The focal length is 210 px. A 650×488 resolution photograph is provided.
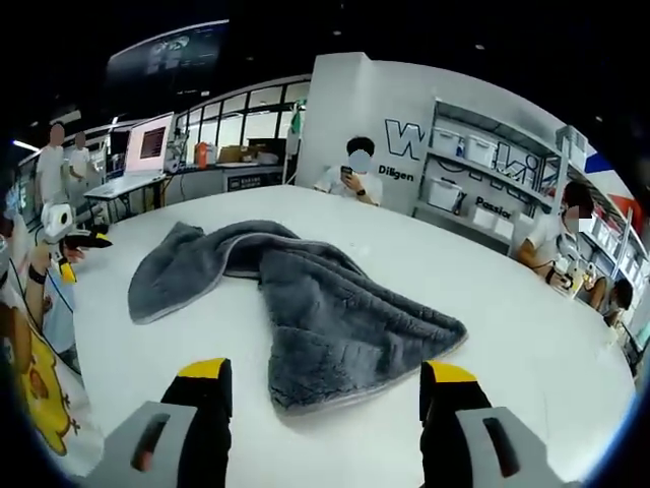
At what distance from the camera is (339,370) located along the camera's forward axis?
178 millimetres

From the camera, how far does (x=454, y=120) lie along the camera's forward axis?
1.80 metres

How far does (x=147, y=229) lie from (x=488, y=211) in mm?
2471

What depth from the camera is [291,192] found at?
42.06 inches

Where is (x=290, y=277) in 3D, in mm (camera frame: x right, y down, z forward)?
(-52, 24, 308)

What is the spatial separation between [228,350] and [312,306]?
12.0 cm

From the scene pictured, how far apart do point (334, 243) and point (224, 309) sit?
0.34 meters

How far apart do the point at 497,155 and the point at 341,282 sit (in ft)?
9.11

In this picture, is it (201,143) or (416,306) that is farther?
(201,143)

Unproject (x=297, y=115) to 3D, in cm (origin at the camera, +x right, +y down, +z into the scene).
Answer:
(-36.0, -175.5, 214.6)

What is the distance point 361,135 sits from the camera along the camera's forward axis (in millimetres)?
2315

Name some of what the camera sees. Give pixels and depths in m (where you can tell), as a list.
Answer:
- towel [305,305]: 0.260 m
- table [528,356]

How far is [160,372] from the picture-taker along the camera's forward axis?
0.17m

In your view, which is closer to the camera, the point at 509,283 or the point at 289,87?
the point at 509,283

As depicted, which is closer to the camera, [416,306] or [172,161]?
[416,306]

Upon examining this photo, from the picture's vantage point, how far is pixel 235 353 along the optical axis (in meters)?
0.22

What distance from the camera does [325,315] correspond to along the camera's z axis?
263mm

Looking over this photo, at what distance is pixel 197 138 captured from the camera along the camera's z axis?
14.279ft
